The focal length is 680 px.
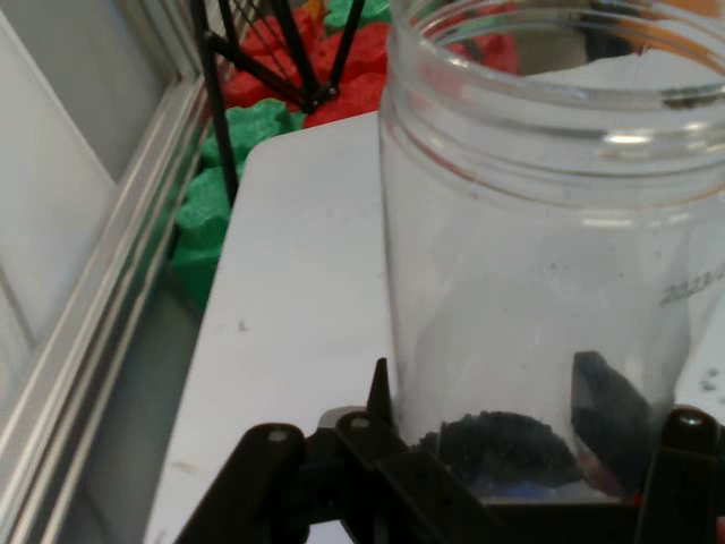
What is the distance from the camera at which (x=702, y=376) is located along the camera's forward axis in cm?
41.0

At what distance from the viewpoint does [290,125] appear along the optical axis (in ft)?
3.12

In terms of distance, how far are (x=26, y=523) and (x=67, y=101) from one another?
0.49 meters

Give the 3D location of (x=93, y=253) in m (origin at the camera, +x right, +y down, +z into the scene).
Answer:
(-0.291, -0.021, 0.747)

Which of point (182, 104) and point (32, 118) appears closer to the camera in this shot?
point (32, 118)

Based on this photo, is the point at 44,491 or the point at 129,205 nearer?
the point at 44,491

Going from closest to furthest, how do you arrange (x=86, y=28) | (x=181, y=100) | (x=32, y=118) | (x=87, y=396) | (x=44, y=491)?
(x=44, y=491) < (x=87, y=396) < (x=32, y=118) < (x=86, y=28) < (x=181, y=100)

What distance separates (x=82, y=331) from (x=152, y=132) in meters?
0.36

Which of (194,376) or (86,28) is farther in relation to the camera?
(86,28)

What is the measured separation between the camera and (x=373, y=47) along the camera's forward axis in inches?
39.32

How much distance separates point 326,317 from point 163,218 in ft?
1.15

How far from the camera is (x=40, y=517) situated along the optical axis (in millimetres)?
528

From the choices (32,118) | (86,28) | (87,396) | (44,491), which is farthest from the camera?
(86,28)

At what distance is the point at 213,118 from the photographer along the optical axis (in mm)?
759

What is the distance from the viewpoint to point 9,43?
72.8 centimetres

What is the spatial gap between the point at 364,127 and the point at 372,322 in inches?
11.63

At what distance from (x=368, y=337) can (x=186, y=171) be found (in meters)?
0.48

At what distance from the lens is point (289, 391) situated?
504 millimetres

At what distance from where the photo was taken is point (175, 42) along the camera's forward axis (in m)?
1.01

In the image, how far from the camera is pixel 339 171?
70.1 centimetres

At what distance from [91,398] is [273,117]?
18.66 inches

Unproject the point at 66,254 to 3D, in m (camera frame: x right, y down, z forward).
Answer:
(-0.318, -0.020, 0.742)

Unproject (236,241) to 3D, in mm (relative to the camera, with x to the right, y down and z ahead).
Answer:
(-122, -30, 665)
